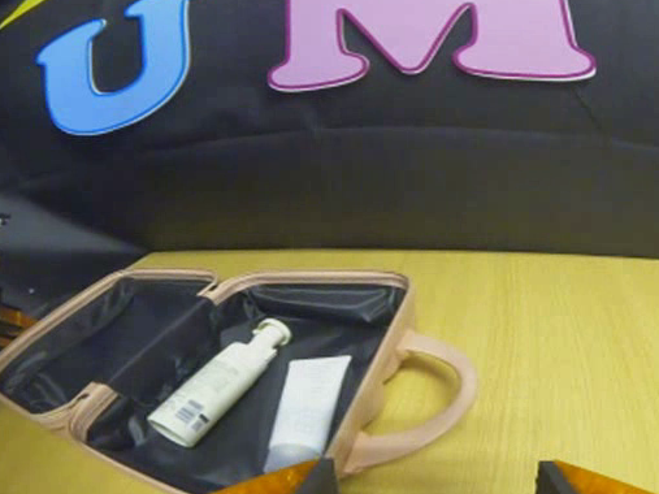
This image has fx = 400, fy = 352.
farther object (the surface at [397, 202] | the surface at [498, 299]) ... surface at [397, 202]
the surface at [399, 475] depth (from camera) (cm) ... 21.2
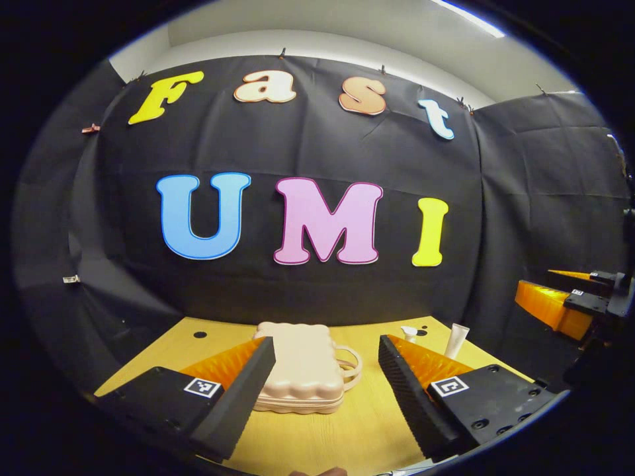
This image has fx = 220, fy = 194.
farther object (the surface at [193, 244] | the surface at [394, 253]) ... surface at [394, 253]
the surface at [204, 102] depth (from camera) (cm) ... 57.3
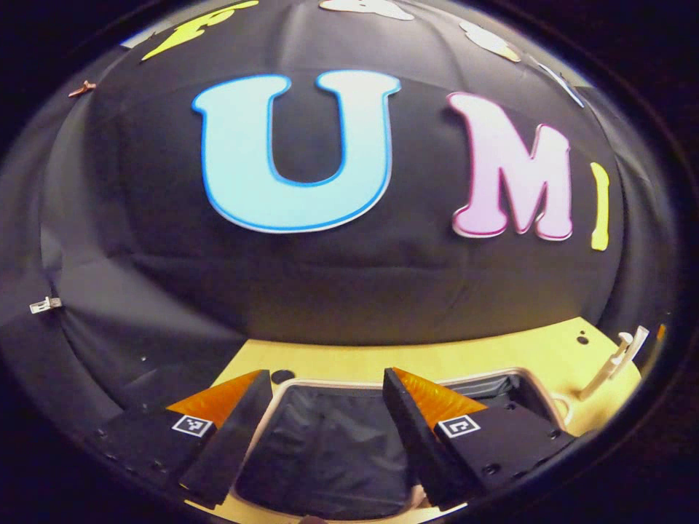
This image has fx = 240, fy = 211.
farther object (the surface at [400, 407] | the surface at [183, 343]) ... surface at [183, 343]
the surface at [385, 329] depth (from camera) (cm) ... 46.2
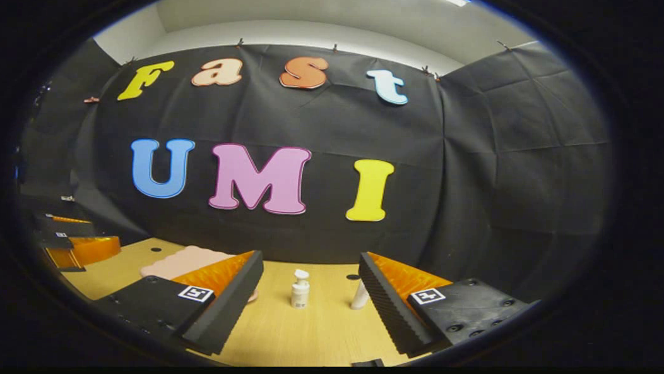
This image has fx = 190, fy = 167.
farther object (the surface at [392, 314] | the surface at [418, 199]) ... surface at [418, 199]
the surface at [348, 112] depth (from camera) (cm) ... 66.1
